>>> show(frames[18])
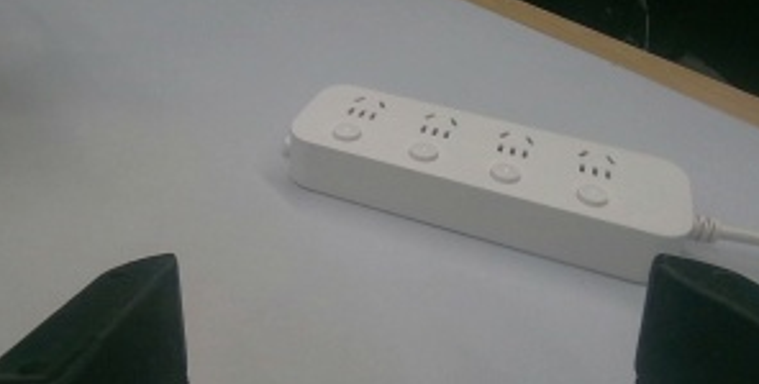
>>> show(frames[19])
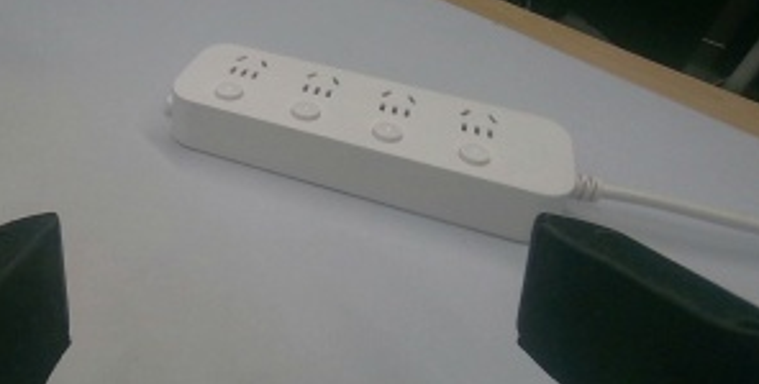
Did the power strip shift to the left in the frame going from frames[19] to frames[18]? no
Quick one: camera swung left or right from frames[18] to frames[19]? right
